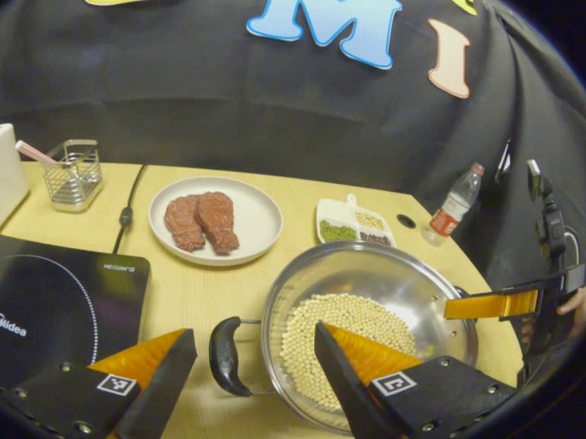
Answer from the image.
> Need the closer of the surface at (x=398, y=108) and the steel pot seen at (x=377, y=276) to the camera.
The steel pot seen at (x=377, y=276)
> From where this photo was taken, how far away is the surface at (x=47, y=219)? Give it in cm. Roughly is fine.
25 cm
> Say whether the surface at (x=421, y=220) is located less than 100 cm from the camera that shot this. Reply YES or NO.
YES
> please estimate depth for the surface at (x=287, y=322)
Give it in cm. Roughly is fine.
26 cm
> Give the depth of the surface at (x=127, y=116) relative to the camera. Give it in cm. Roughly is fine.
40 cm
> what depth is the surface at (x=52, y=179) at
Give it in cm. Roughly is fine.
24 cm
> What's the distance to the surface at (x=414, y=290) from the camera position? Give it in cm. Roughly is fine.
32 cm
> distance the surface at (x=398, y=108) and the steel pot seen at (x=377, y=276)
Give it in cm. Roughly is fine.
54 cm
